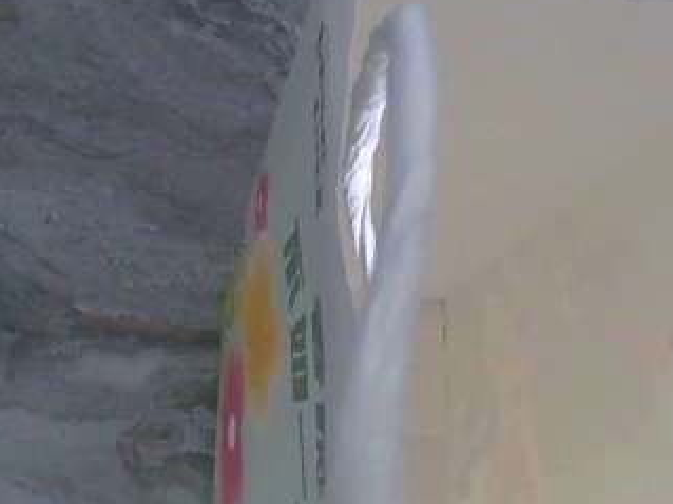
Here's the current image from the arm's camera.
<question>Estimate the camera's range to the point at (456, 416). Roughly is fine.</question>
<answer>39 cm</answer>
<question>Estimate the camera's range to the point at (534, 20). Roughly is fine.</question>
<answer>17 cm</answer>
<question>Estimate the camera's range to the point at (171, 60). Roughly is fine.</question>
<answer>43 cm</answer>
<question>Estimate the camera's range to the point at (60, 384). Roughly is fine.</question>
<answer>37 cm</answer>
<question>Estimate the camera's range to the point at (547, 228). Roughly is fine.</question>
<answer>30 cm</answer>
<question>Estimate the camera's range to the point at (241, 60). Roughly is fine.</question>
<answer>44 cm</answer>
